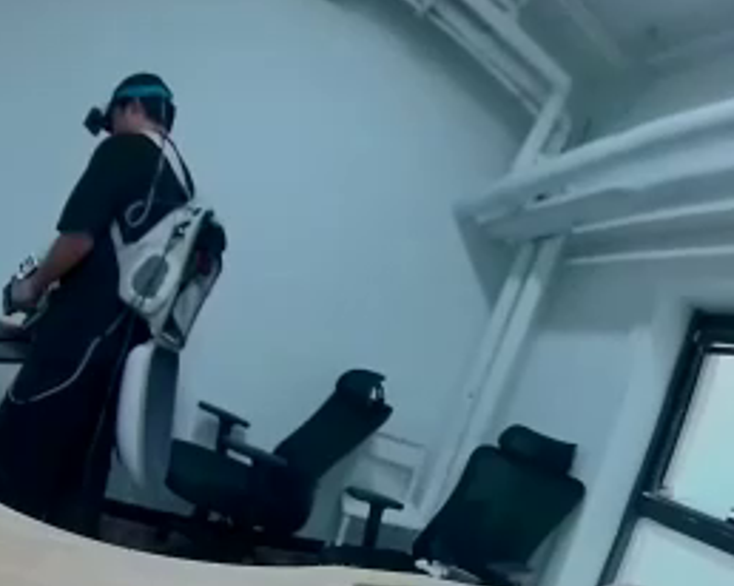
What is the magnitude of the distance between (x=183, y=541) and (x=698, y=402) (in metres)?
2.20

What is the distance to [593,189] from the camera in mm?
1607

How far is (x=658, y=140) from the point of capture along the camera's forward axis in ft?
3.76

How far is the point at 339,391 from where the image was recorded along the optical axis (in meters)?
2.00

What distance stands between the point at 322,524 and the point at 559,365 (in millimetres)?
1392

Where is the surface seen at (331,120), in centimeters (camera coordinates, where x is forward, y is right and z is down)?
(220.5, -19.5, -81.8)

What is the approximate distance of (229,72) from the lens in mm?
2063

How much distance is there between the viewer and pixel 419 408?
2207 mm

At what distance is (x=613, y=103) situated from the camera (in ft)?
7.62

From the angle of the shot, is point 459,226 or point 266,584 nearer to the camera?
point 266,584

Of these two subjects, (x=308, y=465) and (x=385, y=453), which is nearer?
(x=308, y=465)

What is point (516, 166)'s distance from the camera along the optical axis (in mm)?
1982

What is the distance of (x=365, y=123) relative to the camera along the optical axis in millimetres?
2254

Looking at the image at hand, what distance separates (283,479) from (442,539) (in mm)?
672

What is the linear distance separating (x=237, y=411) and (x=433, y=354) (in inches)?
38.74

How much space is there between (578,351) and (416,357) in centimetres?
83.6

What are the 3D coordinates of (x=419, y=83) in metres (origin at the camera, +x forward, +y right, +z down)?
(2.353, 0.217, -1.117)

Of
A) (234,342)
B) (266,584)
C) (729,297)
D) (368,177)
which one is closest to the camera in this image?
(266,584)

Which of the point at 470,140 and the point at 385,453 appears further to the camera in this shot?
the point at 470,140

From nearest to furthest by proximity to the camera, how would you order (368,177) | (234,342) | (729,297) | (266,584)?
(266,584) < (729,297) < (234,342) < (368,177)

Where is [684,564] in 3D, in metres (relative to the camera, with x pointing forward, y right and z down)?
(1.044, 1.095, 0.966)

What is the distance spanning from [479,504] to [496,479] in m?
0.13

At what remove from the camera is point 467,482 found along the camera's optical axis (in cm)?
153.9
